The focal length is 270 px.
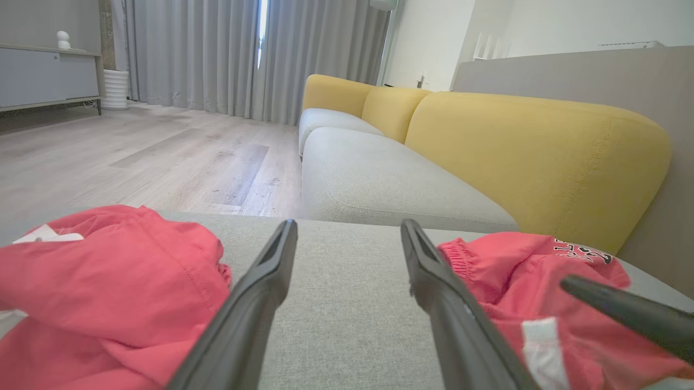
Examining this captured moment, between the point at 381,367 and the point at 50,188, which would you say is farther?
the point at 50,188

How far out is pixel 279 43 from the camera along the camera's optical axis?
10.309 ft

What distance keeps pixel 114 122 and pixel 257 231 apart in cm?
258.6

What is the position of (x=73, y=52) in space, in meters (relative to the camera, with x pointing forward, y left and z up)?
(1.771, 1.965, 1.111)

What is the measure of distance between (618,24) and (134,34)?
4119mm

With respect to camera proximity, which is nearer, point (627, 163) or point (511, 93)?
point (627, 163)

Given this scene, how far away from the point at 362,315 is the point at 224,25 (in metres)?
3.772

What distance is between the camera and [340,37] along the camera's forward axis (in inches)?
127.12

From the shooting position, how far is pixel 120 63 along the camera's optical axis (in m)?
2.835

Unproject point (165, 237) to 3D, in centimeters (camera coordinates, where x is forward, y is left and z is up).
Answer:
(20.8, 14.5, -2.4)

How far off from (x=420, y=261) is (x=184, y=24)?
3.958 meters

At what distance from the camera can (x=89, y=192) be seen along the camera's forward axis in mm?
1057

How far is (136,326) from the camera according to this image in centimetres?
15.5

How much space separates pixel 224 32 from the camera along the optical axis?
299.1 cm

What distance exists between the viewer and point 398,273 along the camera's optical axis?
308 mm

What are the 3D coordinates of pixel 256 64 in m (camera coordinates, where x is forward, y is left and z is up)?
(3.187, 1.106, 1.743)

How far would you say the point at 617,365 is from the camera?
0.667 ft

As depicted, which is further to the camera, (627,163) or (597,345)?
(627,163)

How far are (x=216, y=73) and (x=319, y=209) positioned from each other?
333.6 centimetres

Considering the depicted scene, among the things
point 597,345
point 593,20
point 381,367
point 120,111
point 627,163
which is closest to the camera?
point 381,367

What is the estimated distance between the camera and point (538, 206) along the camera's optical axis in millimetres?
727

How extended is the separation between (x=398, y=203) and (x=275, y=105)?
323.9cm

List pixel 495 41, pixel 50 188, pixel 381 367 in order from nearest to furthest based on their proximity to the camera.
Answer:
1. pixel 381 367
2. pixel 50 188
3. pixel 495 41
